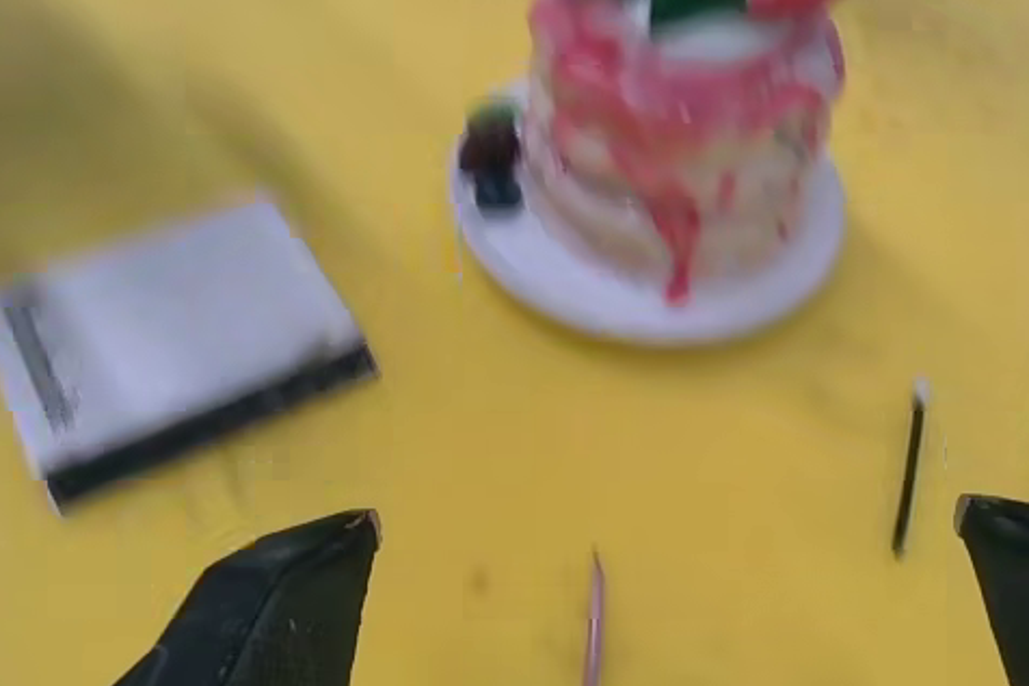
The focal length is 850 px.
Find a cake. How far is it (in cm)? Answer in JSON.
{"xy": [690, 68], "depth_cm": 19.4}
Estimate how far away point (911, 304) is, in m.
0.260
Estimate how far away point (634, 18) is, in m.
0.196
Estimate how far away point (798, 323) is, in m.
0.252
